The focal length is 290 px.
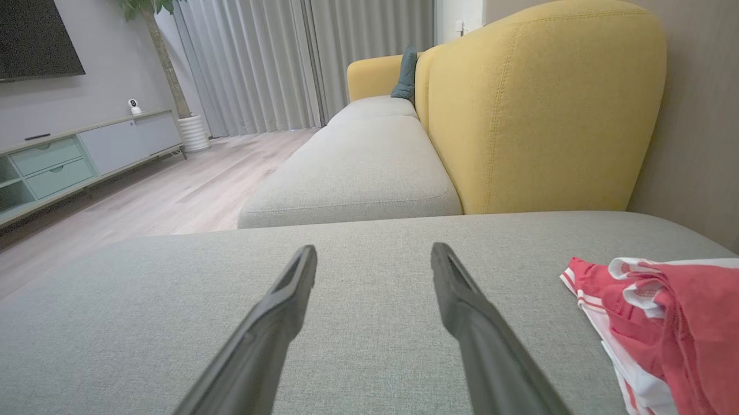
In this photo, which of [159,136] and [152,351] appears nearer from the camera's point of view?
[152,351]

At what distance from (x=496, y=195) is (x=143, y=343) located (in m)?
0.601

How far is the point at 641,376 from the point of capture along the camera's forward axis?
0.192 meters

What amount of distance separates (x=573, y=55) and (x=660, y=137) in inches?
9.28

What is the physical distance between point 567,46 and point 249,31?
3.907 m

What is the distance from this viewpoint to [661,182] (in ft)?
1.621

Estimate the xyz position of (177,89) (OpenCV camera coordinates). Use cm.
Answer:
(-207.4, -152.3, 299.3)

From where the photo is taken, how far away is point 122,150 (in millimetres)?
2219

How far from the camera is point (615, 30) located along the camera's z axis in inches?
16.46

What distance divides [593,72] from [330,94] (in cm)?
356.5

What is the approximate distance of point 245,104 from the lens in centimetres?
368.6

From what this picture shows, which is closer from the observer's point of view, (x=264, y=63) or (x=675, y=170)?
(x=675, y=170)

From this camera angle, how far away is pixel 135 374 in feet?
0.863

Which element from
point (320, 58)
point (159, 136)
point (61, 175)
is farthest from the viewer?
point (320, 58)

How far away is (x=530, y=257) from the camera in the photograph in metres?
0.346

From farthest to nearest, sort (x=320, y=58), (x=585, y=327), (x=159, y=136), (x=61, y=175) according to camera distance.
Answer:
(x=320, y=58) > (x=159, y=136) > (x=61, y=175) > (x=585, y=327)

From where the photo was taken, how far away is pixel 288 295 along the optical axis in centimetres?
8.1

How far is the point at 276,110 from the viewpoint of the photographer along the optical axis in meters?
3.687

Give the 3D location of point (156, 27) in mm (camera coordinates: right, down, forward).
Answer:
(-2145, -2038, 2727)

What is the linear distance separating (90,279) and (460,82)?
2.730 ft

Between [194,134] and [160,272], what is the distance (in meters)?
3.339

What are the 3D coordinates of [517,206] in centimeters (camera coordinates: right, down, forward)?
(29.5, -4.8, 56.8)

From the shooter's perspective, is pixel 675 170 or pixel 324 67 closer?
pixel 675 170
